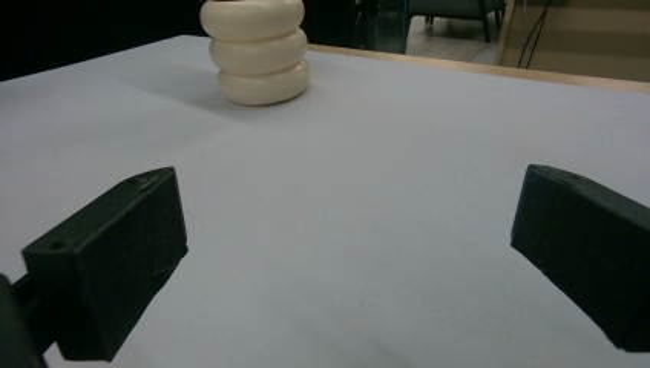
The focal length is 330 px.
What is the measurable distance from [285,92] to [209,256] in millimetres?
213

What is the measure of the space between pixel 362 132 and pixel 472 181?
10.5cm

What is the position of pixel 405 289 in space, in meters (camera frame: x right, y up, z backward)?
(0.040, -0.051, -0.161)

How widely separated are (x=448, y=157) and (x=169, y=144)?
0.785ft

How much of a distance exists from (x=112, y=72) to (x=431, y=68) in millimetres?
467

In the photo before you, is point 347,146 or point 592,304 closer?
point 592,304

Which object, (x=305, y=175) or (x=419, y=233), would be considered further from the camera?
(x=305, y=175)

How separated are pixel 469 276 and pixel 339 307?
6.7cm

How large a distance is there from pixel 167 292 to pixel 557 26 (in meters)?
1.54

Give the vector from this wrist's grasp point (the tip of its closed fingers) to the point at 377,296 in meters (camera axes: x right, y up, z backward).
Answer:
(0.017, -0.045, -0.047)

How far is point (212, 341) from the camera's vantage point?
147 millimetres

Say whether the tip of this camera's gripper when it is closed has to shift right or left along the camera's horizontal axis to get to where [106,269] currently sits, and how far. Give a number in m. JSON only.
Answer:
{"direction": "left", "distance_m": 0.049}

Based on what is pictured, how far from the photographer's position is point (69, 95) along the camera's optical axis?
0.43 metres

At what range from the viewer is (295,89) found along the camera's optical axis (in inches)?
13.91

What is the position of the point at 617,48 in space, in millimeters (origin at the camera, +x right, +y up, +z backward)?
(1011, 471, -1140)

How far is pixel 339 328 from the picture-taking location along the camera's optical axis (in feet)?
0.48

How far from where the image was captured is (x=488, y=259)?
0.563ft

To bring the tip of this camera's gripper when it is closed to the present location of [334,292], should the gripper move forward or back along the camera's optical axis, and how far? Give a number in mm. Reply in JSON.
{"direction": "forward", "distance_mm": 51}

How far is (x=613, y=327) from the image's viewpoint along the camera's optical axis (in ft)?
0.22

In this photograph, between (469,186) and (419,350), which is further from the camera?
(469,186)

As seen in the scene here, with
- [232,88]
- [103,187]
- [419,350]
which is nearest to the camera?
[419,350]

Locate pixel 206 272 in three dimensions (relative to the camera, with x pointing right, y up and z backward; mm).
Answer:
(-63, -47, -179)

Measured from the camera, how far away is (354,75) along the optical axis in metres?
0.41

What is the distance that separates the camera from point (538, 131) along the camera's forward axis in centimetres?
27.1

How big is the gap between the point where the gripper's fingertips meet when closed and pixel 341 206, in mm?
102

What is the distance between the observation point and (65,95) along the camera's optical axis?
428 mm

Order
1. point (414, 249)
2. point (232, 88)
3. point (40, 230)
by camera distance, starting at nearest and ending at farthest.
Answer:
point (414, 249) → point (40, 230) → point (232, 88)
